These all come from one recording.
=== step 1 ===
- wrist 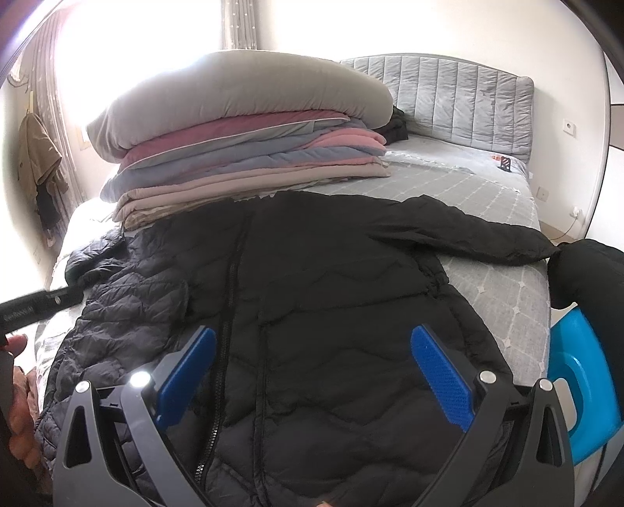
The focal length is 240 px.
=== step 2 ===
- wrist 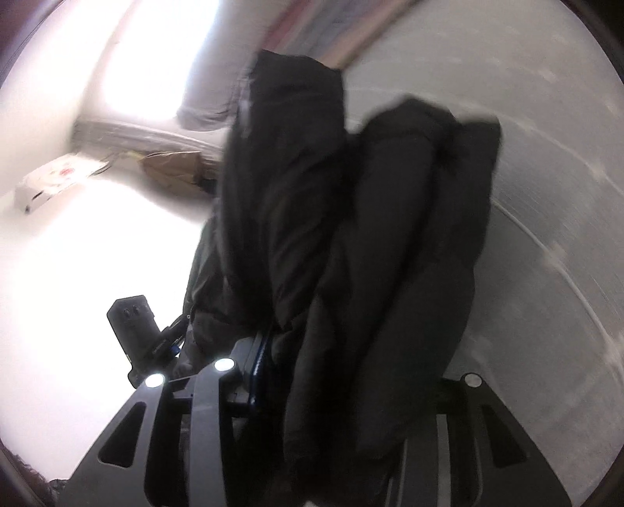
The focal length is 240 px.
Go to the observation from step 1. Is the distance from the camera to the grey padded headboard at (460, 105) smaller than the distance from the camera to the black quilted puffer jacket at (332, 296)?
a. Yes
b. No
b
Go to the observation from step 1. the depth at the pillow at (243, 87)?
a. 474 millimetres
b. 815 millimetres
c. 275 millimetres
a
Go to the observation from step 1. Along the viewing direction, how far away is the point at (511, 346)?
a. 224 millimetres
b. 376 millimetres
a
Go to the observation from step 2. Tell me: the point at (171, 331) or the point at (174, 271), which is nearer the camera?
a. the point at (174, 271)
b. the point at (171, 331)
b
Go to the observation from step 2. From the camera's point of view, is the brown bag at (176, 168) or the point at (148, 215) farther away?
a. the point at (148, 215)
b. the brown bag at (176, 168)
b
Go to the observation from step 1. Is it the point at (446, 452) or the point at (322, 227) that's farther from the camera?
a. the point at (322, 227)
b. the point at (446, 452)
a
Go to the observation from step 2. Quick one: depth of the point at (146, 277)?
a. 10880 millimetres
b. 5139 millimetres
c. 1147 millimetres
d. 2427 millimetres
c
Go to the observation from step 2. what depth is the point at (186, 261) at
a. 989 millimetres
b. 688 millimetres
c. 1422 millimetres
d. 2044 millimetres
c
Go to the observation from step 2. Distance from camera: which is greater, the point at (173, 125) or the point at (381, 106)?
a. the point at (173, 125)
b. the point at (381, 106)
a
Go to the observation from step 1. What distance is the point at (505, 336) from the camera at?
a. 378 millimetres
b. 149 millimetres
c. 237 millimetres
c
